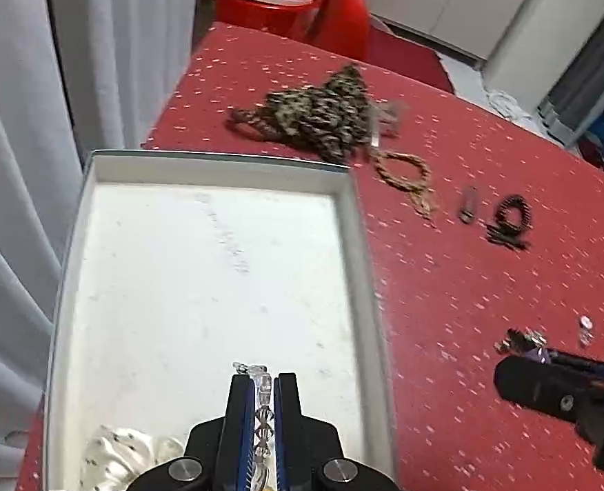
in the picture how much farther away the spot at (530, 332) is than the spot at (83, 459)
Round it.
15 cm

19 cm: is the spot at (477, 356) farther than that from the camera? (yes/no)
Yes

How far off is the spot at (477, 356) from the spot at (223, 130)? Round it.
30 cm

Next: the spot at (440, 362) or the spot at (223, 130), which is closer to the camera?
The spot at (440, 362)

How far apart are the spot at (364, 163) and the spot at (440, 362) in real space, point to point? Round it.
20 cm

